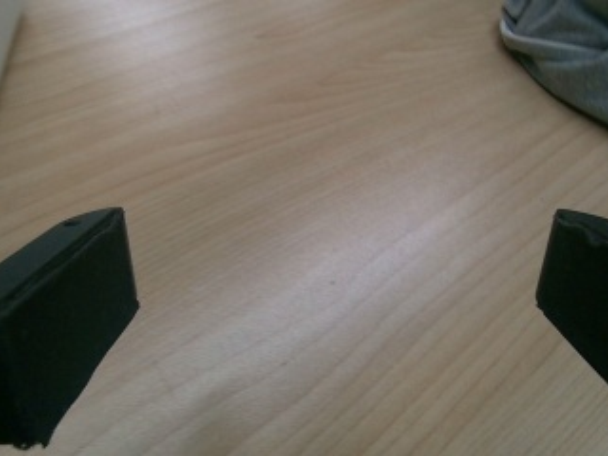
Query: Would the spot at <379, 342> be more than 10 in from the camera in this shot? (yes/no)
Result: No.
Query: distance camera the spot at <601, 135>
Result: 23.6 cm.
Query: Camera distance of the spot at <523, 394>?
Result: 16.0 cm.
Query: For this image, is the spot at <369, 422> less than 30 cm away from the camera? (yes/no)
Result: Yes.
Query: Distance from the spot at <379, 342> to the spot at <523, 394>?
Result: 5.9 cm.
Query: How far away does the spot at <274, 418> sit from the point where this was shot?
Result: 15.1 cm.
